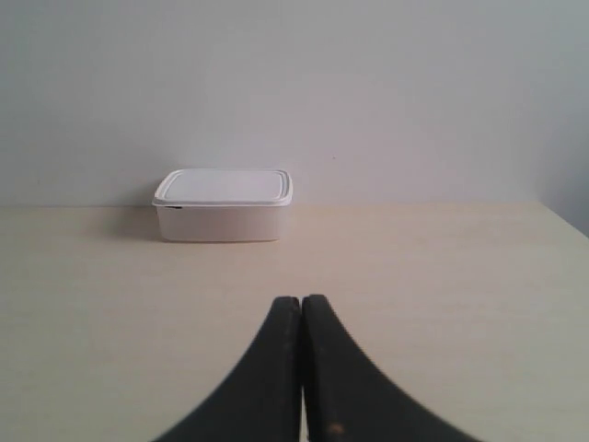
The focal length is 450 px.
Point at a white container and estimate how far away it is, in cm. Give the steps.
Pixel: (205, 204)
Opposite edges: (154, 205), (289, 205)
Size in the image = 289 - 154 = 135 px
Physical size ≈ 17.7 cm
Depth = focal length × physical size / size in the image = 450 × 17.7 / 135 = 59.0 cm
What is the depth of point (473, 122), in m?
0.687
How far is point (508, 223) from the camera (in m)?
0.682
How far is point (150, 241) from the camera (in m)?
0.623
